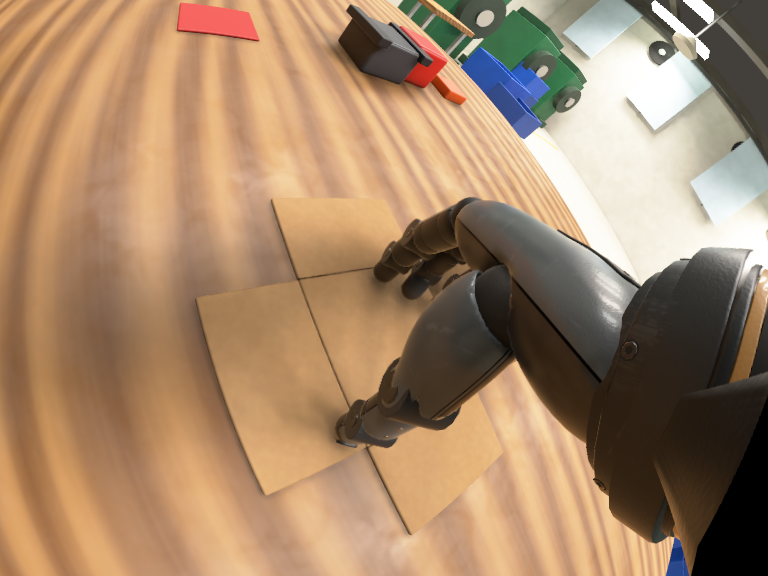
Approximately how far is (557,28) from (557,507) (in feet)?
33.280

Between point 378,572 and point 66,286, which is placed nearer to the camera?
point 66,286

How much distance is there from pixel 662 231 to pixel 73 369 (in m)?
8.405

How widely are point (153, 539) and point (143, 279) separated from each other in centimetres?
12.1

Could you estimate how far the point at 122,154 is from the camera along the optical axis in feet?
0.478

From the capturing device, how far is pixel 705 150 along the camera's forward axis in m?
4.168

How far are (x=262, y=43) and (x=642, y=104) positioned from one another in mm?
8525

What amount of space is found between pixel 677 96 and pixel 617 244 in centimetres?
391.6

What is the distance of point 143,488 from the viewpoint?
3.60 inches

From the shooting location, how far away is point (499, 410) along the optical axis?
0.230 meters

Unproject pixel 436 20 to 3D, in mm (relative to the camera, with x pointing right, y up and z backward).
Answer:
(686, 3496, -3232)

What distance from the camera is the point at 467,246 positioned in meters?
0.109

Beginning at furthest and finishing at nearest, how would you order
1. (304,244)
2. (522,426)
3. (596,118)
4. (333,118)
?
(596,118) > (333,118) > (522,426) > (304,244)

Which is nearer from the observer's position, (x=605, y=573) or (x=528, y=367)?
(x=528, y=367)

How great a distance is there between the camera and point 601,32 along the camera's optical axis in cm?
500.2

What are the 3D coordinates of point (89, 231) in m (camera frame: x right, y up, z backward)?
(-0.154, 0.029, -0.120)

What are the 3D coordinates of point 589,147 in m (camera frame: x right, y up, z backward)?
(4.976, 3.402, -6.322)

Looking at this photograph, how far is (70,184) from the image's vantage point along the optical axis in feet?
0.389

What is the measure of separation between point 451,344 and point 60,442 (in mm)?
161

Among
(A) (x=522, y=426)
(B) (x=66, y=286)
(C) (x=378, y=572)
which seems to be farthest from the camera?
(A) (x=522, y=426)

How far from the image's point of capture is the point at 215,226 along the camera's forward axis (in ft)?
0.549

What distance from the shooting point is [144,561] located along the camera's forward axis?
2.92 inches

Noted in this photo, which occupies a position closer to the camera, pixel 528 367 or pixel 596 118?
pixel 528 367
